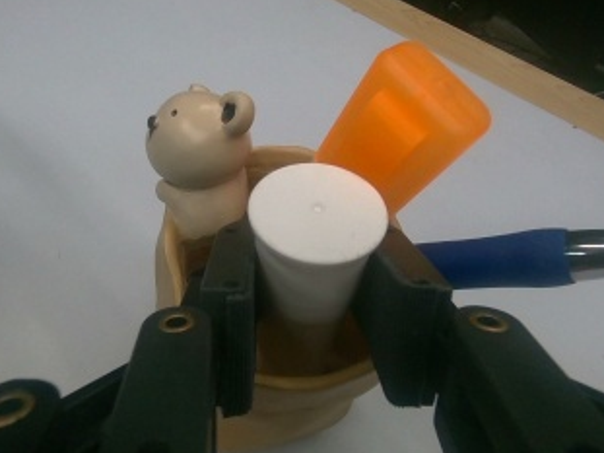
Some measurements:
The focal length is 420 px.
Operator: Can you tell how far the surface at (239, 214) is from the camera? Measure in centimetres. Just the number.
Robot: 10.1
Operator: So which is further, the holder at (296, 422) or the orange marker at (406, 119)?
Robot: holder
Operator: Report the depth value at the blue pen at (519, 257). Measure in centimetres. Just the number.
Robot: 7.4
Operator: Work out how far the blue pen at (519, 257) is from the surface at (364, 366). Measure in centimetres. Just the number.
Robot: 3.4
Operator: What is the depth value of the surface at (364, 366)? Measure in centimetres. Just the number.
Robot: 8.4
